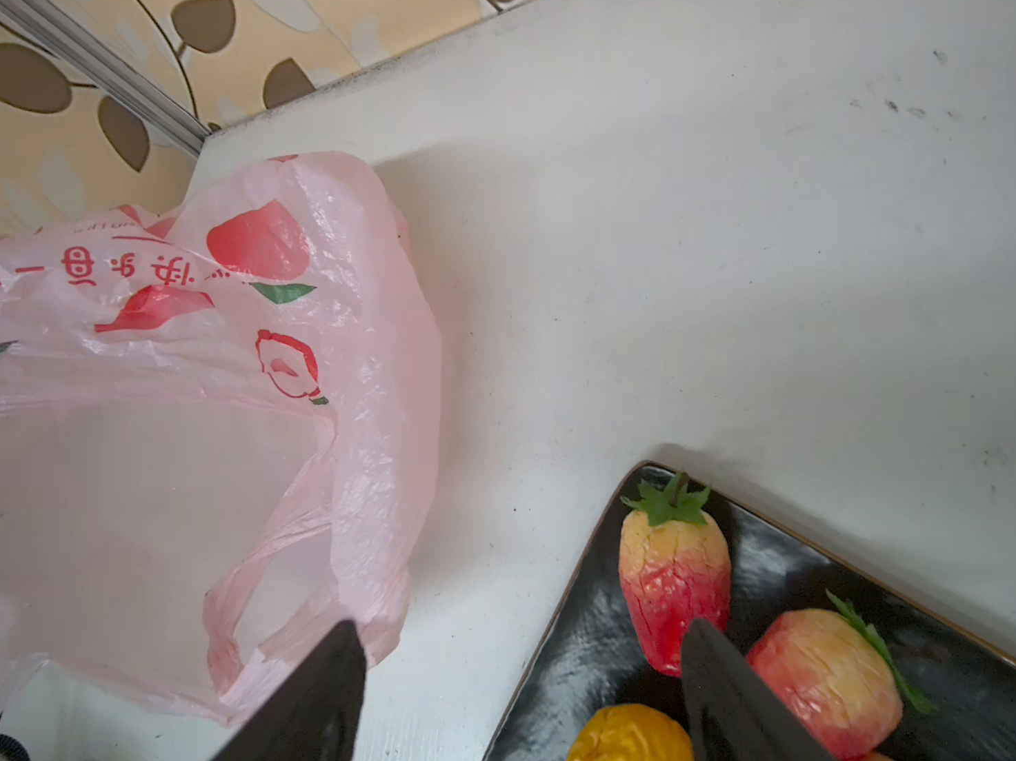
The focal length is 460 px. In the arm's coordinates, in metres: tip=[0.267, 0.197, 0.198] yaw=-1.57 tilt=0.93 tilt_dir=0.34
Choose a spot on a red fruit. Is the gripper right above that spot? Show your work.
Red fruit: at (674, 569)
Spot straight below the gripper: (640, 612)
Offset right in the picture ≈ 0.018 m
Offset up in the picture ≈ 0.017 m
Picture right, in the arm's axes = (cos(yaw), sin(yaw)) = (cos(-1.57), sin(-1.57)) = (0.001, -1.000)
Picture up, in the arm's axes = (-sin(yaw), cos(yaw)) = (1.000, 0.001)
Move = offset right × picture right + offset up × picture up = 0.018 × (0.001, -1.000) + 0.017 × (1.000, 0.001) = (0.017, -0.018) m
Target = tip + move = (0.267, 0.197) + (0.017, -0.018) = (0.284, 0.179) m
Length of the move = √(0.017² + (-0.018)²) = 0.025 m
Lined up (within 0.02 m)? 0.025 ≥ 0.02, so no
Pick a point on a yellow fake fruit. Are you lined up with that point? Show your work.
Yellow fake fruit: at (632, 756)
Spot straight below the gripper: (640, 612)
Offset right in the picture ≈ -0.007 m
Offset up in the picture ≈ -0.049 m
Picture right, in the arm's axes = (cos(yaw), sin(yaw)) = (cos(-1.57), sin(-1.57)) = (0.001, -1.000)
Picture up, in the arm's axes = (-sin(yaw), cos(yaw)) = (1.000, 0.001)
Move = offset right × picture right + offset up × picture up = -0.007 × (0.001, -1.000) + (-0.049) × (1.000, 0.001) = (-0.049, 0.007) m
Target = tip + move = (0.267, 0.197) + (-0.049, 0.007) = (0.218, 0.204) m
Length of the move = √((-0.049)² + 0.007²) = 0.049 m
Lined up (within 0.02 m)? 0.049 ≥ 0.02, so no
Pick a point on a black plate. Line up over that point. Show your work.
Black plate: at (1014, 744)
Spot straight below the gripper: (640, 612)
Offset right in the picture ≈ 0.130 m
Offset up in the picture ≈ -0.043 m
Picture right, in the arm's axes = (cos(yaw), sin(yaw)) = (cos(-1.57), sin(-1.57)) = (0.001, -1.000)
Picture up, in the arm's axes = (-sin(yaw), cos(yaw)) = (1.000, 0.001)
Move = offset right × picture right + offset up × picture up = 0.130 × (0.001, -1.000) + (-0.043) × (1.000, 0.001) = (-0.043, -0.130) m
Target = tip + move = (0.267, 0.197) + (-0.043, -0.130) = (0.224, 0.067) m
Length of the move = √((-0.043)² + (-0.130)²) = 0.137 m
Lined up already (within 0.02 m)? 0.137 ≥ 0.02, so no
